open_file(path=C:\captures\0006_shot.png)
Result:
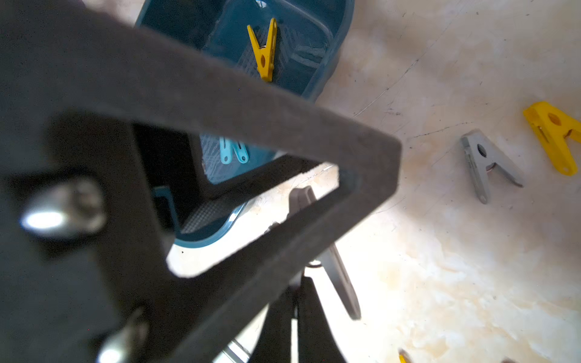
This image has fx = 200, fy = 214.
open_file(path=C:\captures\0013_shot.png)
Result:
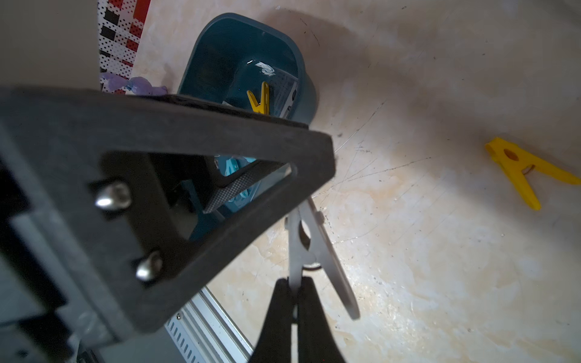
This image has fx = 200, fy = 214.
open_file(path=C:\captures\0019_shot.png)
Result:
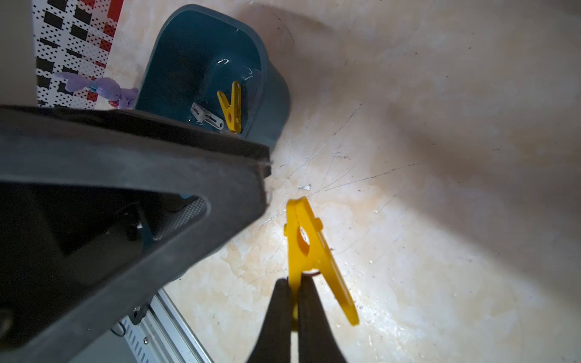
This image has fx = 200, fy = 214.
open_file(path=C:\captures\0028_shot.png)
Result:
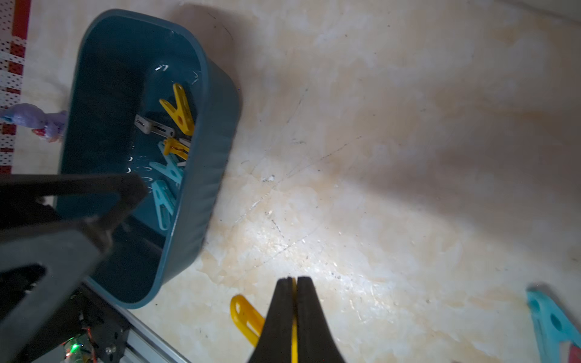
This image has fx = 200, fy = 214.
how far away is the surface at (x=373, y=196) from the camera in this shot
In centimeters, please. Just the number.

18.2

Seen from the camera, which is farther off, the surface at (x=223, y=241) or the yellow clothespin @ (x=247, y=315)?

surface at (x=223, y=241)

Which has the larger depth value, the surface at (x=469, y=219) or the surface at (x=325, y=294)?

surface at (x=325, y=294)

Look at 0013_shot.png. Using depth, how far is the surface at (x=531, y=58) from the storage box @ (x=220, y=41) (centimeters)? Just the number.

29.7

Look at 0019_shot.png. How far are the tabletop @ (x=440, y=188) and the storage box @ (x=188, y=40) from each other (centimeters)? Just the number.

28.7

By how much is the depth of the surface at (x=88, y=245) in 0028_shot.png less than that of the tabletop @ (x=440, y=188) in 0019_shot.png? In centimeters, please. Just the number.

8.1

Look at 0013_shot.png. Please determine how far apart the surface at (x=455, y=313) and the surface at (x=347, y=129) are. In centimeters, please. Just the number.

18.7

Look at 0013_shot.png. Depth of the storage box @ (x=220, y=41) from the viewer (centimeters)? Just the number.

24.9

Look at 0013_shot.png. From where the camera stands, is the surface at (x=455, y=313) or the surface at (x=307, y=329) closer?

surface at (x=307, y=329)

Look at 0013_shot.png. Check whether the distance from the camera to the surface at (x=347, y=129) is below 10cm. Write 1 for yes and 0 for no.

0

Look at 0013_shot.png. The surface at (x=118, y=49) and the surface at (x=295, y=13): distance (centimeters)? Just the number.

43.7

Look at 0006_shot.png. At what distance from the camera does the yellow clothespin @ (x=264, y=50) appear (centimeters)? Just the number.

20.1

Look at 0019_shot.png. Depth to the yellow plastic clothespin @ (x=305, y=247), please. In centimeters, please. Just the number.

8.7

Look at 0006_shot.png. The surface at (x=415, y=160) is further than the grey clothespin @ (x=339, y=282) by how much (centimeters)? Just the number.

9.4

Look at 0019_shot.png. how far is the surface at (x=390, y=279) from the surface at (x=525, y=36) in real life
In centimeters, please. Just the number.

18.9

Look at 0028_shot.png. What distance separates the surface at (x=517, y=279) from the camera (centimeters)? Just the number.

15.3

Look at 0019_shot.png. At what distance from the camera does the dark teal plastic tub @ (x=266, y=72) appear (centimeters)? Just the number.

15.4

